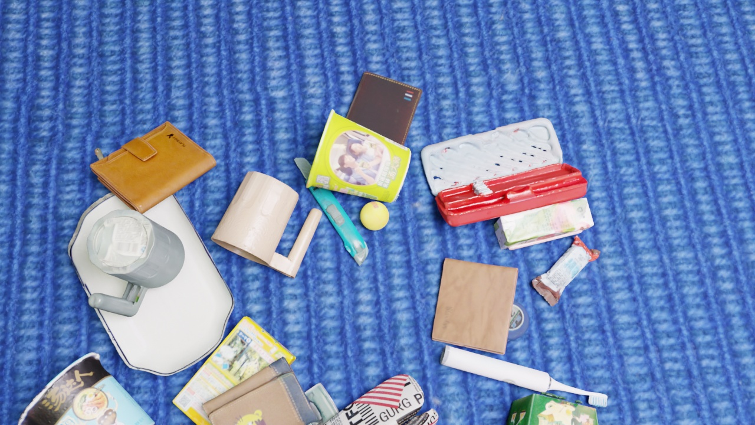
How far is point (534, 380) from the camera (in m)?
0.698
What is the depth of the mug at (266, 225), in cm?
73.9
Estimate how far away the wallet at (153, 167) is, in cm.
75.8
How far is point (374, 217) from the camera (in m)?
0.736
